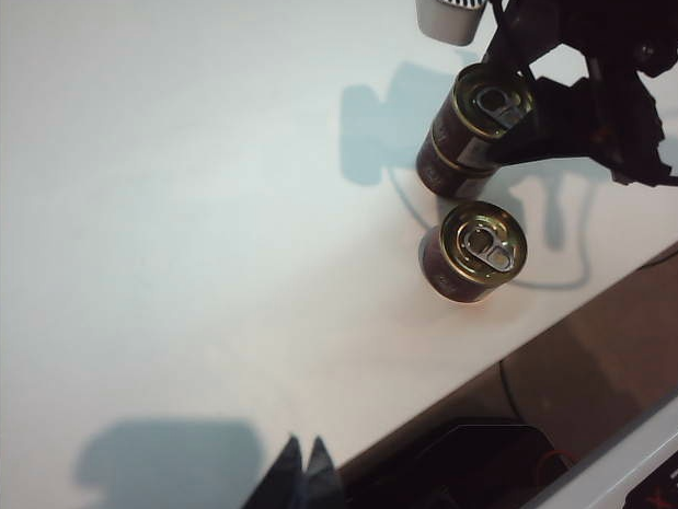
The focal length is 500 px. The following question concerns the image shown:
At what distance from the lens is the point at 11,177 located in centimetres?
30.2

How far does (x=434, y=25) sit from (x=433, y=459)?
82.5 centimetres

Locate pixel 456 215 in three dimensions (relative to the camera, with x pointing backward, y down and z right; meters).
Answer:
(-0.295, -0.024, 0.070)

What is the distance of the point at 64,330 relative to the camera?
0.274 m

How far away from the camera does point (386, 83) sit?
0.373 metres

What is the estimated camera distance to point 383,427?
27.7 cm

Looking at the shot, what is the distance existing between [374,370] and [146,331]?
0.426 feet

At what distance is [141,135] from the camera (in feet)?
1.071

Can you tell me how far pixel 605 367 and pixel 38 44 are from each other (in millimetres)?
1144

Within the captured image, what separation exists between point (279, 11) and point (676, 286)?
47.85 inches

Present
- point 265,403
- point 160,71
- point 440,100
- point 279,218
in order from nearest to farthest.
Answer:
point 265,403 < point 279,218 < point 160,71 < point 440,100

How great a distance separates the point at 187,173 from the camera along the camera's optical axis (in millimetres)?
321

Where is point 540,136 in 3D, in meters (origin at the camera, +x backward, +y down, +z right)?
(-0.244, -0.058, 0.099)

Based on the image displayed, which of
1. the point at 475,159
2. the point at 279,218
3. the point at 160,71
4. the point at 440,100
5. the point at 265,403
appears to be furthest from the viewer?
the point at 440,100

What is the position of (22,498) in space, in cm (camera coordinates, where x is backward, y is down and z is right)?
(-24.1, 11.7, -15.2)

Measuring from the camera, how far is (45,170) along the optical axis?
0.307 metres

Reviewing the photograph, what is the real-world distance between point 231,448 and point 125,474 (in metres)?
0.052

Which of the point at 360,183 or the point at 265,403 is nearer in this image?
the point at 265,403

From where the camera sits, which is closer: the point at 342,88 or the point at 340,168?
the point at 340,168

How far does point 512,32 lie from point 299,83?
15.3 centimetres

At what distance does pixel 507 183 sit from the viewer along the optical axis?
0.354 m

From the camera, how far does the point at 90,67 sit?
1.116 ft

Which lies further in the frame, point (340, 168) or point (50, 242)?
point (340, 168)
